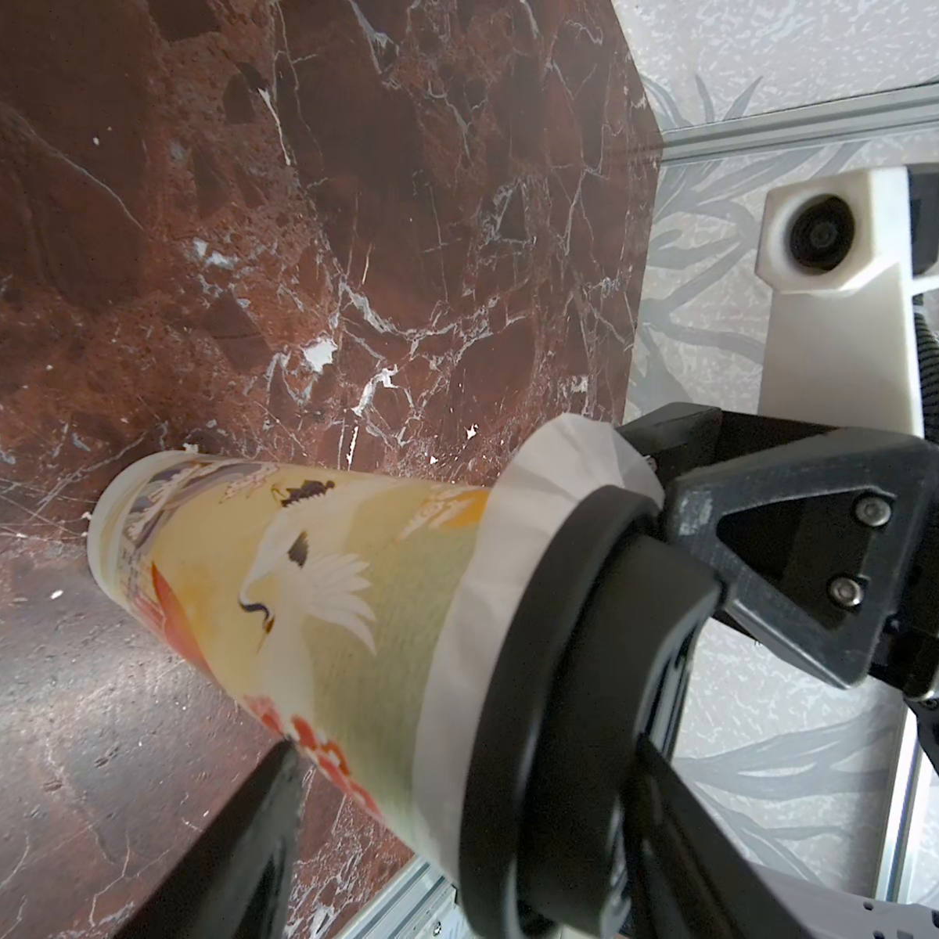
In the left-right direction, the black domed lid at [553, 690] is displaced from the claw by 1.6 cm to the right.
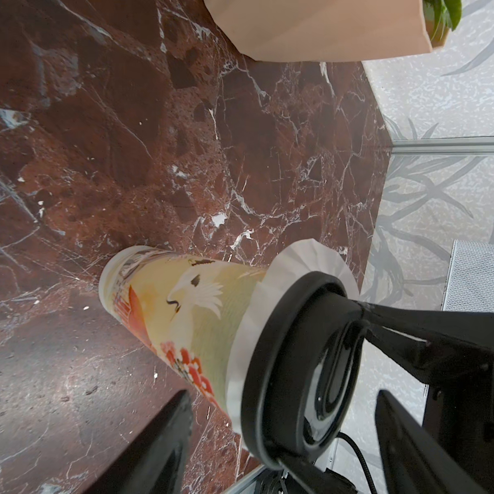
In the left-right direction, the black lid at [275, 363] is displaced from the claw by 0.4 cm to the left.
